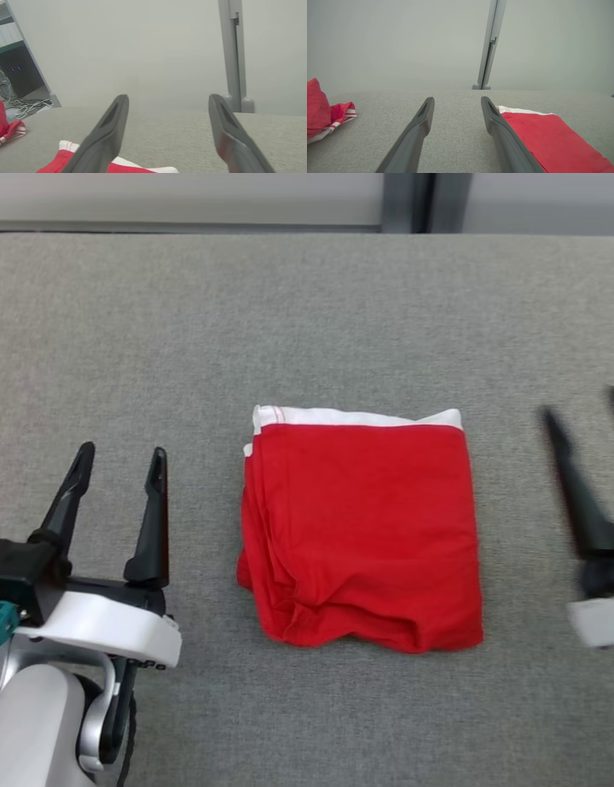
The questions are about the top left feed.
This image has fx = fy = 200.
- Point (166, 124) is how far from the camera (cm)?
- That's 37.2 cm.
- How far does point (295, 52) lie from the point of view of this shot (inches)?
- It's about 19.1 in away.
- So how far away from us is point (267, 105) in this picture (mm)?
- 591 mm from the camera.
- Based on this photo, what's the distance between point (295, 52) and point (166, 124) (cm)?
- About 39.3 cm apart.
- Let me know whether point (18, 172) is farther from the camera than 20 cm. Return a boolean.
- True
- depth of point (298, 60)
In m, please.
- The depth is 0.491 m.
